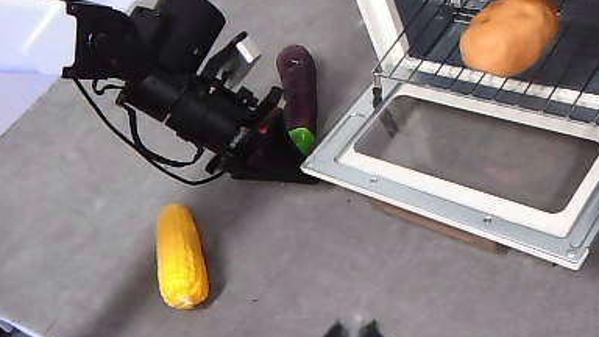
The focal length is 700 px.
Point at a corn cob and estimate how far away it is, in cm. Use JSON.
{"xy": [178, 255], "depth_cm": 68.3}
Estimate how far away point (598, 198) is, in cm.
57.9
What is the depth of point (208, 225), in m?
0.748
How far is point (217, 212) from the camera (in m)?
0.754
